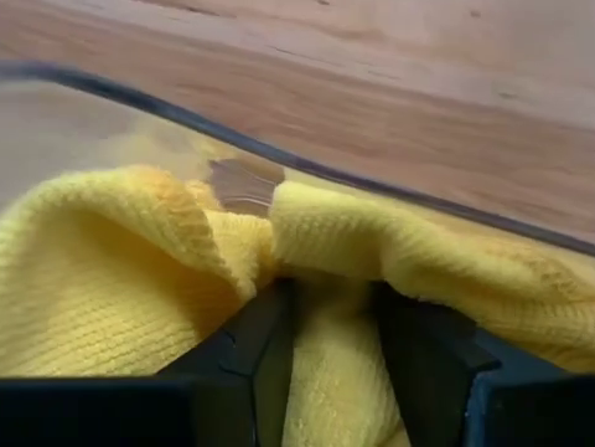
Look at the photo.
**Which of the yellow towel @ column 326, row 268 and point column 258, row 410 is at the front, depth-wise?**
Point column 258, row 410

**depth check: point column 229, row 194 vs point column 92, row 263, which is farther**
Point column 229, row 194

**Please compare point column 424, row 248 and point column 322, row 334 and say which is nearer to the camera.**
Point column 424, row 248

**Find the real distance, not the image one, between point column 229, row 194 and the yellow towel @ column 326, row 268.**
Around 2.5 inches

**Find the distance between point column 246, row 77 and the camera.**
Around 6.1 inches

